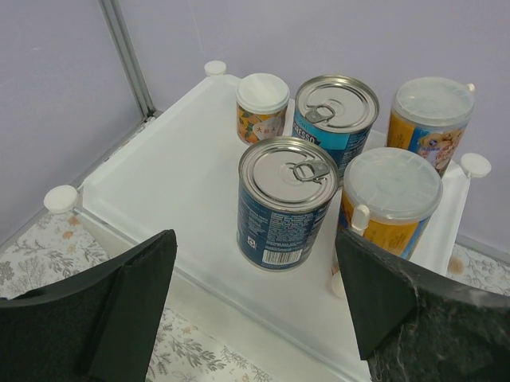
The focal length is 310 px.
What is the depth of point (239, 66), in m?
0.653
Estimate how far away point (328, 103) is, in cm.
32.2
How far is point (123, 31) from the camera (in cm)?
73.3
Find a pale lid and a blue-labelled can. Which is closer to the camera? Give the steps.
Pale lid: at (388, 179), depth ≈ 21.9 cm
Blue-labelled can: at (288, 174), depth ≈ 26.9 cm
Comparison: 21.9 < 26.9
Closer: pale lid
